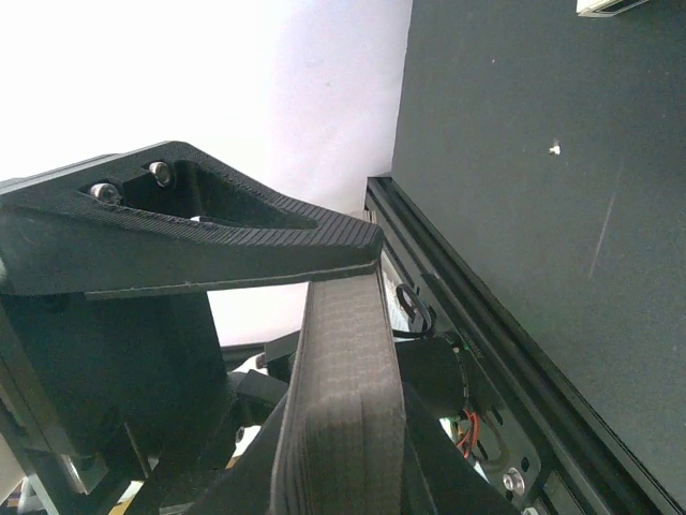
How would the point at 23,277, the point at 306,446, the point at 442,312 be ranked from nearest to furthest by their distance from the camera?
1. the point at 306,446
2. the point at 23,277
3. the point at 442,312

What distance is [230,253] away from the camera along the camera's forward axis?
100mm

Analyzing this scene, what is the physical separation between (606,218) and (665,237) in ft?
0.101

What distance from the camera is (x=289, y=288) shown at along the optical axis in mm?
650

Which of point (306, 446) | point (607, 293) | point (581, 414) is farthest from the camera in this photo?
point (581, 414)

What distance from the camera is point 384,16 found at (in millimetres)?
470

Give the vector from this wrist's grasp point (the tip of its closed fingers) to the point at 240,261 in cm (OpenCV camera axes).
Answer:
(-2.6, -3.3, 0.5)

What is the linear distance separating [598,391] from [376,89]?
417 mm

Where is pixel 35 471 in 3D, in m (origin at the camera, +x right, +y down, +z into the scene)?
(-0.085, 0.060, 0.117)

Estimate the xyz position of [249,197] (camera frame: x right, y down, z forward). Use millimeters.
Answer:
(-27, -18, 127)

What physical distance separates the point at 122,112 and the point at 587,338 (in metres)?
0.500

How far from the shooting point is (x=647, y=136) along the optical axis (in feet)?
0.583

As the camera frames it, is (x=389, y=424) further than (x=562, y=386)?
No

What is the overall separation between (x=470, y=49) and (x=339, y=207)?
12.42 inches

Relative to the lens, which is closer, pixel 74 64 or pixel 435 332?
pixel 435 332

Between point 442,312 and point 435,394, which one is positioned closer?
point 435,394

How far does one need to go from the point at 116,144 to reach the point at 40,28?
12.7 centimetres

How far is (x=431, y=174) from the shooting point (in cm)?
38.7

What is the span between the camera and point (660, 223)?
0.572ft

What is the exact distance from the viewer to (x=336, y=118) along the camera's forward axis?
20.66 inches

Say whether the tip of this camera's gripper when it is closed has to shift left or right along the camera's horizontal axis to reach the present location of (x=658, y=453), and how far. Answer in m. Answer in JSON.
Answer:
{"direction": "right", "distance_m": 0.138}

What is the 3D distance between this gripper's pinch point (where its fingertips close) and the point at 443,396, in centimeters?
23.3

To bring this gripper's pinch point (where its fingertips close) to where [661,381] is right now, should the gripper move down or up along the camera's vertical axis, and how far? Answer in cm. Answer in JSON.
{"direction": "down", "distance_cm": 2.0}

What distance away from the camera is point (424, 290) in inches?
15.34

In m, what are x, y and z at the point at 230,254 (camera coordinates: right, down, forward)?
(-0.026, -0.001, 0.100)

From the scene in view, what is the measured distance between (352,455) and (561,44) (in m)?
0.242

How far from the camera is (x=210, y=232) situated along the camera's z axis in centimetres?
10.2
